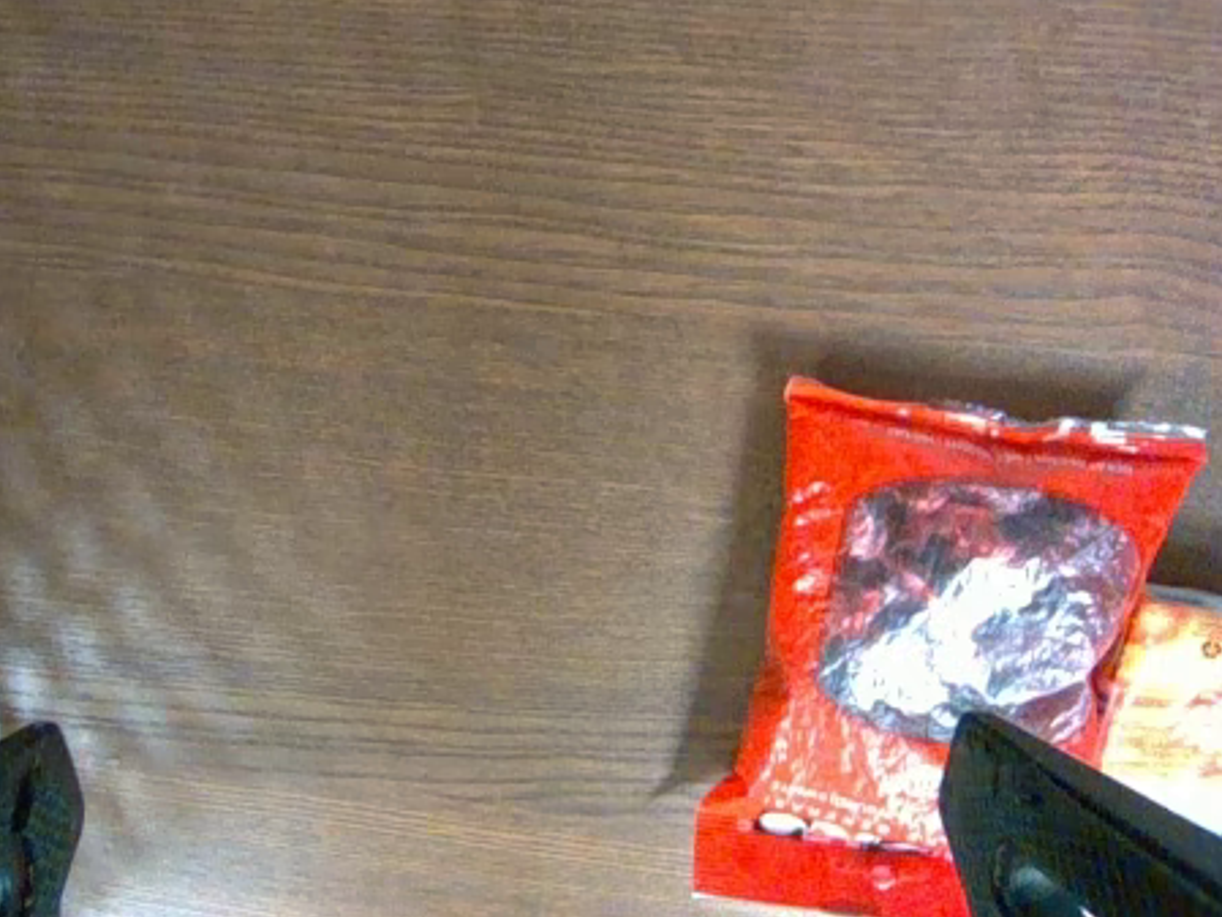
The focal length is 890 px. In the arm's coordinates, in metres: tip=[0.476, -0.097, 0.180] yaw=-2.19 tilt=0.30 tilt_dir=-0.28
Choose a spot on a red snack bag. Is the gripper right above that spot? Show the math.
Red snack bag: pixel (978, 521)
Spot straight below the gripper: (577, 459)
Gap right in the image ≈ 0.111 m
Gap up in the image ≈ -0.009 m
Image right, in the arm's axes = (cos(yaw), sin(yaw)) = (cos(-2.19), sin(-2.19)) = (-0.580, -0.814)
Image up, in the arm's axes = (-sin(yaw), cos(yaw)) = (0.814, -0.580)
Move = gap right × image right + gap up × image up = 0.111 × (-0.580, -0.814) + (-0.009) × (0.814, -0.580) = (-0.072, -0.085) m
Target = tip + move = (0.476, -0.097) + (-0.072, -0.085) = (0.404, -0.182) m
Distance to move = √((-0.072)² + (-0.085)²) = 0.111 m
Lined up (within 0.02 m)? 0.111 ≥ 0.02, so no
